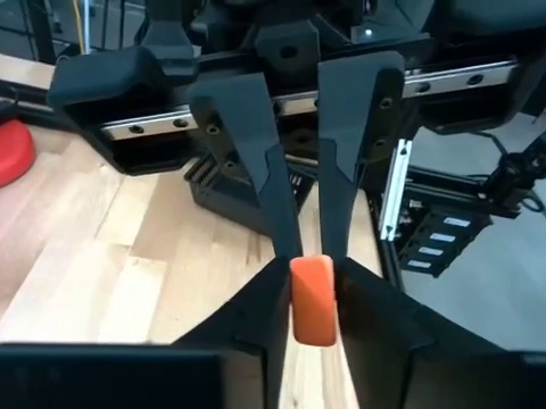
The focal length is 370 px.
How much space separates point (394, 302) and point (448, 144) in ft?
9.29

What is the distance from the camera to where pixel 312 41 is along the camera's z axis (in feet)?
0.46

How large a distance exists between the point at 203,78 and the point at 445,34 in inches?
3.76

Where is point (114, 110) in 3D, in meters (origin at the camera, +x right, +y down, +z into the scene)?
(-0.070, -0.041, 0.163)

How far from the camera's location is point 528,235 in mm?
2061

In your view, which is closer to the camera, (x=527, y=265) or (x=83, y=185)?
(x=83, y=185)

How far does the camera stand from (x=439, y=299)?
1.59 meters

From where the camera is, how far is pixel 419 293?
158.6 cm

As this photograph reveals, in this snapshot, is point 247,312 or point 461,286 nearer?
point 247,312

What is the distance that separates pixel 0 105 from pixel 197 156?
0.47 metres

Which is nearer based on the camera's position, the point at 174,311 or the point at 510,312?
the point at 174,311

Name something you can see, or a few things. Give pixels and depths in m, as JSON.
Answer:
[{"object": "orange stick", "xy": [312, 300], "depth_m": 0.095}]

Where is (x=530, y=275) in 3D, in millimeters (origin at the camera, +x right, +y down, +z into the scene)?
(1301, 359, 1829)

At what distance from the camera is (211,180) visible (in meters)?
0.50

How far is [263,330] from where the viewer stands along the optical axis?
0.06 metres

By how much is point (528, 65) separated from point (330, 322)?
0.411 feet

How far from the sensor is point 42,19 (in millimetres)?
1896

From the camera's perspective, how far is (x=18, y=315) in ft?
1.20
